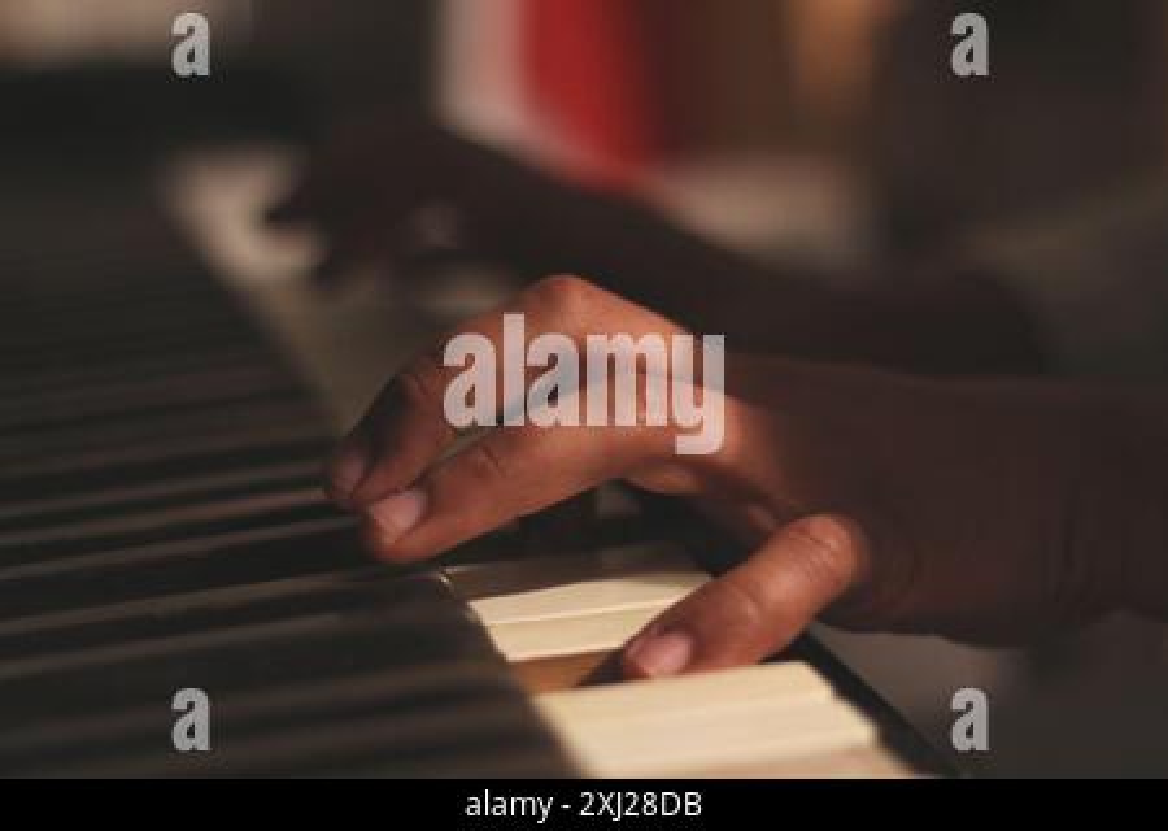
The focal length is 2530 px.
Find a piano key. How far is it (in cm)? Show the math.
Location: (691, 694)
Edge pixels: (541, 707), (826, 681)
Size in the image = √((826 − 541)² + (707 − 681)²) = 286 px
Real size ≈ 4.6 cm
Distance from the camera = focal length × real size ÷ size in the image = 2530 × 4.6 ÷ 286 = 40.7 cm
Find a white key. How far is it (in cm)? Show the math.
Location: (707, 723)
Edge pixels: (556, 731), (863, 718)
Size in the image = √((863 − 556)² + (731 − 718)²) = 307 px
Real size ≈ 4.8 cm
Distance from the camera = focal length × real size ÷ size in the image = 2530 × 4.8 ÷ 307 = 39.6 cm
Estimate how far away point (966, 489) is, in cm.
47.6
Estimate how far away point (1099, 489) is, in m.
0.490
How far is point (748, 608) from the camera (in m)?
0.418
